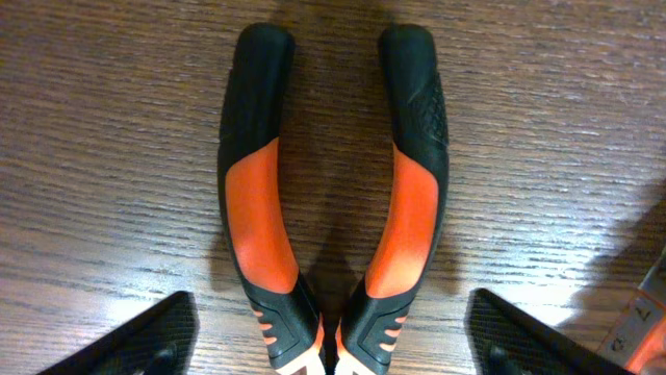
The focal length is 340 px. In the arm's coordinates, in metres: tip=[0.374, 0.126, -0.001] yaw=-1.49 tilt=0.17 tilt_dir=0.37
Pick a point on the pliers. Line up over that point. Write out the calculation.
Pliers: at (281, 297)
Going straight down, the gripper lands at: (330, 303)
Error right in the picture ≈ -0.011 m
Error up in the picture ≈ 0.009 m
Picture right, in the arm's axes = (cos(yaw), sin(yaw)) = (cos(-1.49), sin(-1.49)) = (0.081, -0.997)
Picture up, in the arm's axes = (-sin(yaw), cos(yaw)) = (0.997, 0.081)
Move = error right × picture right + error up × picture up = -0.011 × (0.081, -0.997) + 0.009 × (0.997, 0.081) = (0.008, 0.012) m
Target = tip + move = (0.374, 0.126) + (0.008, 0.012) = (0.382, 0.138) m
Distance to move = √(0.008² + 0.012²) = 0.014 m
Lined up before the move (within 0.02 m)? 0.014 < 0.02, so yes
